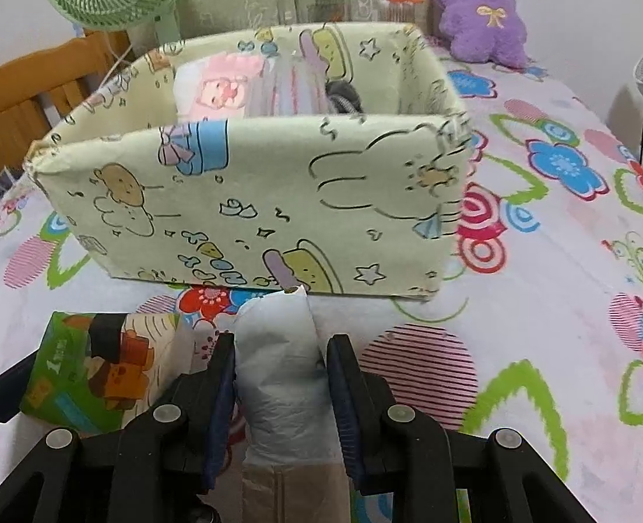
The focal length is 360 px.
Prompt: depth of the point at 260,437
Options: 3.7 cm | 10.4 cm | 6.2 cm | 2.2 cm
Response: 10.4 cm

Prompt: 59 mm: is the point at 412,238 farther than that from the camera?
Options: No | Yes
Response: Yes

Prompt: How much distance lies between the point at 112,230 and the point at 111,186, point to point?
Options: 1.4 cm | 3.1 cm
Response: 3.1 cm

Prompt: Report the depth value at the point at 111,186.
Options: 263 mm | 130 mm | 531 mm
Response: 130 mm

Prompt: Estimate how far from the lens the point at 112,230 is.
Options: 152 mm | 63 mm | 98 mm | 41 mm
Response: 152 mm

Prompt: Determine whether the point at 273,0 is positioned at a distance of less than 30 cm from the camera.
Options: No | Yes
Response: No

